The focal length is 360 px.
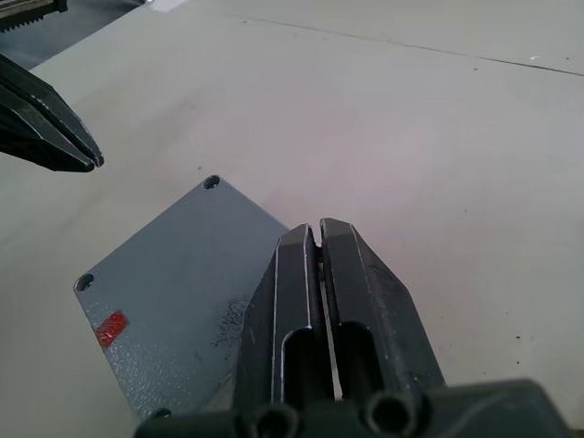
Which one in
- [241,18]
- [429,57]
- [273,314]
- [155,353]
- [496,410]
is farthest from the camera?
[241,18]

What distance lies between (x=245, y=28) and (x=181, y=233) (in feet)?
0.987

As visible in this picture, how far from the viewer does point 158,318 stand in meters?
0.109

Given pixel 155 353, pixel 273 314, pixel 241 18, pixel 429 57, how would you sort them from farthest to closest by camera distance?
pixel 241 18
pixel 429 57
pixel 155 353
pixel 273 314

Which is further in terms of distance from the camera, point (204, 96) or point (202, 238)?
point (204, 96)

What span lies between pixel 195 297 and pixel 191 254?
0.056ft

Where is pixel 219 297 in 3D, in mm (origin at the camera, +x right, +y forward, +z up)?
(-22, 109, -24)

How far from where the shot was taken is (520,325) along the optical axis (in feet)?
0.435

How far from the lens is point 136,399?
0.315 ft

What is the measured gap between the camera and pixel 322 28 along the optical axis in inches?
12.87

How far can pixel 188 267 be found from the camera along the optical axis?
119 millimetres

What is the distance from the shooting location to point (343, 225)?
10.2 centimetres

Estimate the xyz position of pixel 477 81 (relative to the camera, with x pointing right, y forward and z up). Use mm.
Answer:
(119, 230, 88)

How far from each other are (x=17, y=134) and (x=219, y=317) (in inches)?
3.94

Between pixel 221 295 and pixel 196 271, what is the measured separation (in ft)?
0.044

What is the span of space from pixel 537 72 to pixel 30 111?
0.891 feet

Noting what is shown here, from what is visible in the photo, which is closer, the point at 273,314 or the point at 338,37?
the point at 273,314

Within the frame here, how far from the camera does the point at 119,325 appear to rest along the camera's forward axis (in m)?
0.111

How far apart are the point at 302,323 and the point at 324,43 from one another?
294 mm

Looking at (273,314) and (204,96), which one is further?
(204,96)

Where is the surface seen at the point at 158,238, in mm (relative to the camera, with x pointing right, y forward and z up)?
(-48, 130, -7)

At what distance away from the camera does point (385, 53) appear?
275mm

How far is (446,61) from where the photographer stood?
9.89 inches
